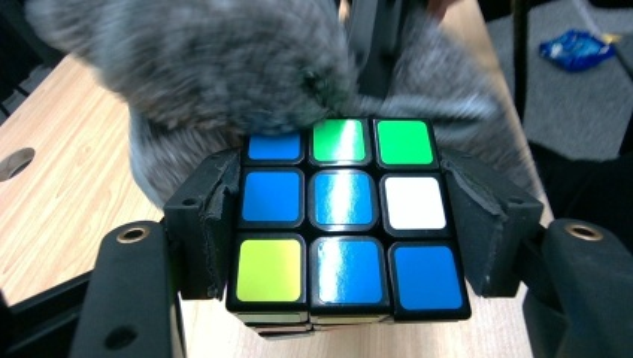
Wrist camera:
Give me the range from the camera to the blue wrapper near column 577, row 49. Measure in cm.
115.3 cm
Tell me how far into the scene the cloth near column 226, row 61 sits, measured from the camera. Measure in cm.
9.8 cm
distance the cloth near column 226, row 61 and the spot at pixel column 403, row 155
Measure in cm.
6.0 cm
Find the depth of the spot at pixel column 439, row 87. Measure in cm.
10.3 cm
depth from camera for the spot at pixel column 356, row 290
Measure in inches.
2.9 in
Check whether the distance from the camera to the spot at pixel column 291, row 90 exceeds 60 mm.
yes
